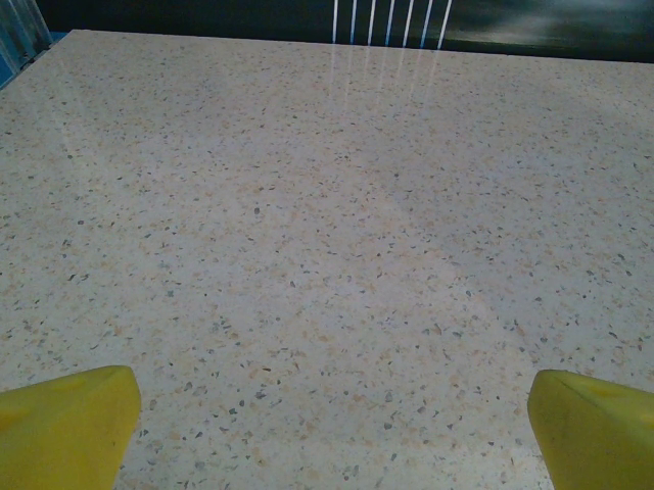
camera to pixel (385, 54) distance pls
Tell me briefly.
=> About 39.2 centimetres.
If I drew a straight line from pixel (83, 321) to pixel (201, 427), how long would it be? Answer in a sentence.
=> They're about 8.0 centimetres apart.
Find the distance between pixel (414, 327) and the camera. Tell me briefly.
=> Roughly 19.0 centimetres from the viewpoint.
Pick the nearer of pixel (201, 427) and pixel (622, 213). Tell me briefly.
=> Pixel (201, 427), it seems.
Could you estimate how far pixel (558, 319) is from the camera? Tell me briefly.
=> Somewhere near 19.6 centimetres.
Hey, which is nearer the camera, pixel (83, 321) or pixel (180, 473)? Answer in a sentence.
=> The nearer one is pixel (180, 473).
